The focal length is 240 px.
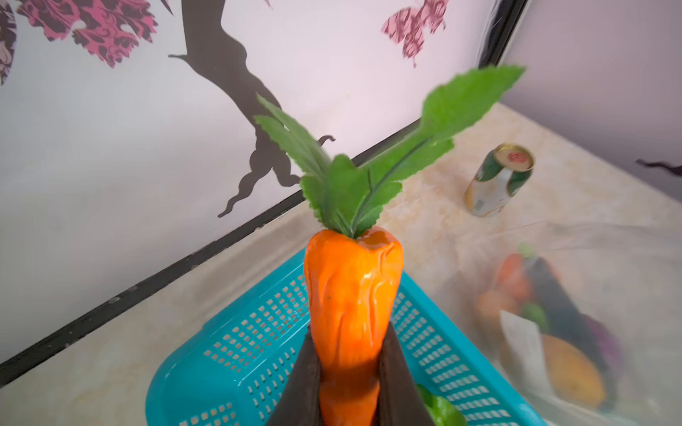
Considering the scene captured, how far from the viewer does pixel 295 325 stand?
329mm

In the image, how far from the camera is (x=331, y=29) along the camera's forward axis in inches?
13.73

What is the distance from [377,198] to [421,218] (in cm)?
37.1

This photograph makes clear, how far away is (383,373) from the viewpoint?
0.209 ft

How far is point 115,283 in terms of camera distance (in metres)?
0.36

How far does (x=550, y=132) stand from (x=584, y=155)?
0.260 feet

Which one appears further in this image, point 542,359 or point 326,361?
point 542,359

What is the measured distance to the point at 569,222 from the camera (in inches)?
16.53

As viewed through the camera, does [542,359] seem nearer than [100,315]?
Yes

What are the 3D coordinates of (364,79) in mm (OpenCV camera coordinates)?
(38, -215, 444)

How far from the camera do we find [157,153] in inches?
11.77

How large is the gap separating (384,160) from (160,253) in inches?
17.39

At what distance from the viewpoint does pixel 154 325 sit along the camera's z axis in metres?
0.34

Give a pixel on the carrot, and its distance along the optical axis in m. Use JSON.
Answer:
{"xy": [352, 295], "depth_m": 0.068}

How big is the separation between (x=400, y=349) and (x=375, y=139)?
1.716 ft

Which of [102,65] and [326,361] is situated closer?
[326,361]

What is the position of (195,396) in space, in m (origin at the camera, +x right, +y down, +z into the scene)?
(-0.153, 0.185, 0.243)

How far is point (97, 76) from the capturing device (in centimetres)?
22.9
